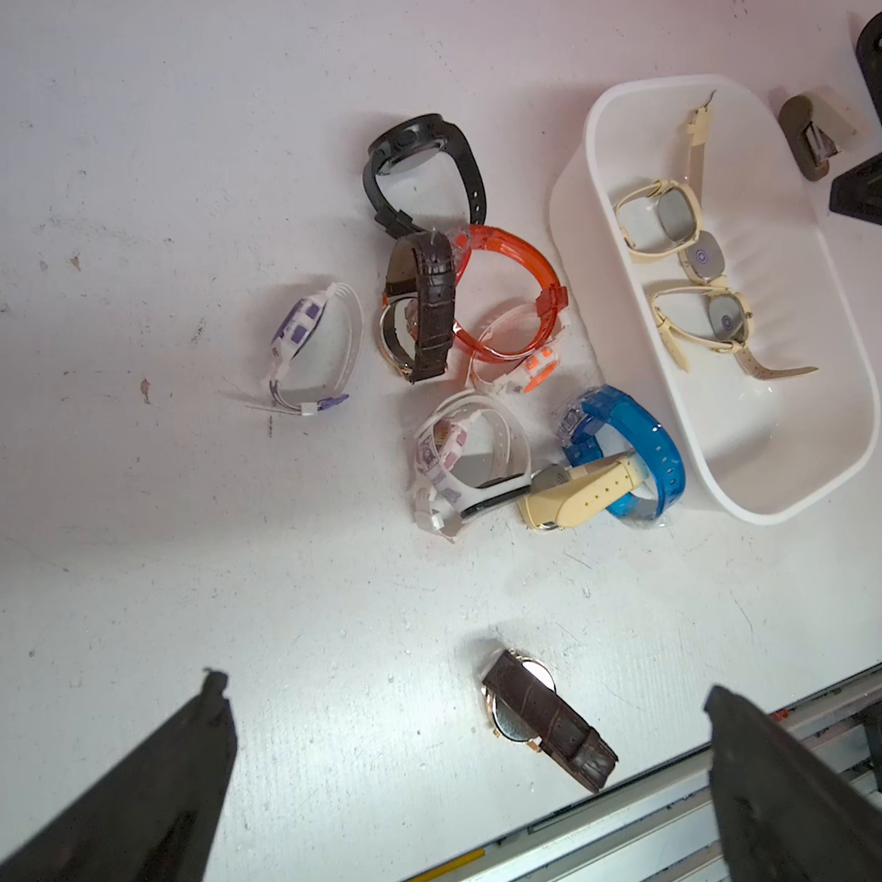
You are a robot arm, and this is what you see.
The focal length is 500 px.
the brown leather watch lateral displacement from the gripper axis:
Right 4 cm.
end effector to the white storage box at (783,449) axial:
26 cm.
camera depth of the brown leather watch:
22 cm.
the white storage box offset from gripper (L/R):
Right 23 cm.
